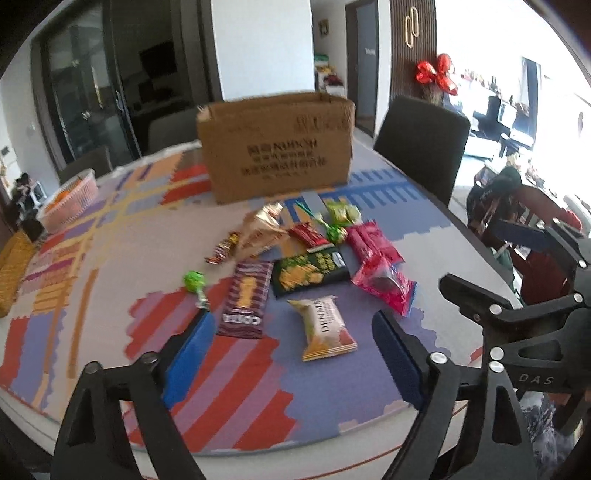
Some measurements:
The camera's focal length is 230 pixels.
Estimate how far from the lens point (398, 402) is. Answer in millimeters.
It's 148 millimeters away.
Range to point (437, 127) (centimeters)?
About 57.9 centimeters.
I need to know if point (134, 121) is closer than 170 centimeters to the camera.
No.
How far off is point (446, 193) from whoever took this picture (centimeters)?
About 62.2 centimeters from the camera.
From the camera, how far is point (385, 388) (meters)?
0.160 meters or so.
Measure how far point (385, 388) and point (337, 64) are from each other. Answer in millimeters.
I'd say 4177 millimeters.
